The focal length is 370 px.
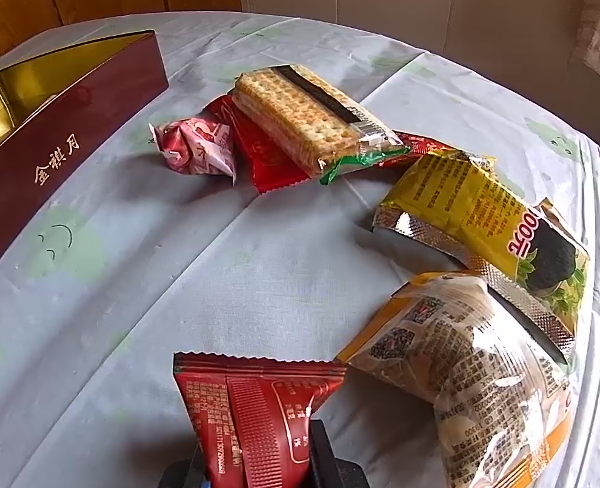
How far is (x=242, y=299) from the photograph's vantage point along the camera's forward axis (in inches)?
5.82

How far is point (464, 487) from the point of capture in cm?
8.8

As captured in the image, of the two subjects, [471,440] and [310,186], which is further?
[310,186]

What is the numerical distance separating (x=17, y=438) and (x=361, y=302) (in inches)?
6.13

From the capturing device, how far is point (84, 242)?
17.1cm

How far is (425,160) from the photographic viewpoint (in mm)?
163

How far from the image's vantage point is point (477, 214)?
5.87 inches

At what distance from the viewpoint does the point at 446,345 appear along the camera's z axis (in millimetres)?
106

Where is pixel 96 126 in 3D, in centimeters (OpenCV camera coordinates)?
(-13.2, -8.7, 21.8)

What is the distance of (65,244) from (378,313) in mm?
159

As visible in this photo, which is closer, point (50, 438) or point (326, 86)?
point (50, 438)

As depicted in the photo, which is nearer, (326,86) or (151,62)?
(326,86)

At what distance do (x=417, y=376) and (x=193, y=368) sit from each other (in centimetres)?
7.1

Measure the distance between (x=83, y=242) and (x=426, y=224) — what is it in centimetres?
16.7

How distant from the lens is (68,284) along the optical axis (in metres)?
0.15

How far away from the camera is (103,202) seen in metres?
0.19

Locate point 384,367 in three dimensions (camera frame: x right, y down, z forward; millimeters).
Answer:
(29, 41, 120)

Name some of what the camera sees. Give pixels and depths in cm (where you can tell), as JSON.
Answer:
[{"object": "yellow bag", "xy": [483, 212], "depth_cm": 14.9}, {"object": "clear-fronted bag", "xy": [471, 388]}, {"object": "pink sweet", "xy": [195, 148], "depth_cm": 18.3}, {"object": "cracker pack", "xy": [301, 115], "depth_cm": 18.0}, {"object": "dark red snack packet", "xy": [259, 424], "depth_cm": 8.9}, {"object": "green-patterned tablecloth", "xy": [162, 273], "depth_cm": 15.7}]
